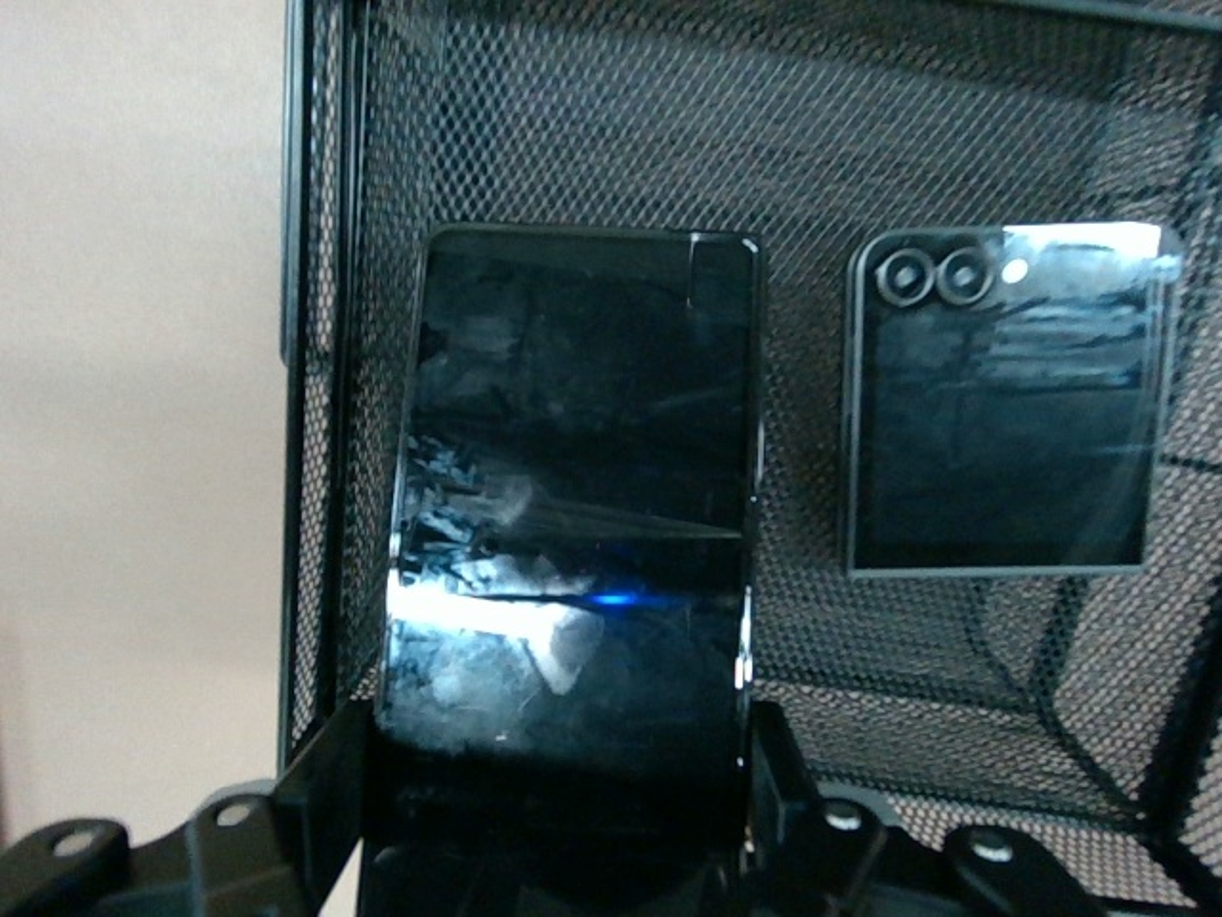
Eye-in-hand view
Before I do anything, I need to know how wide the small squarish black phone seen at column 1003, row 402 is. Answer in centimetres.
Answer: Close to 7.3 cm.
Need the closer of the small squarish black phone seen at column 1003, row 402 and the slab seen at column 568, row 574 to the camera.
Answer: Closer: the slab
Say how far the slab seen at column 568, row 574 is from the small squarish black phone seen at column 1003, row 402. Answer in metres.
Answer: About 0.109 m, straight-line.
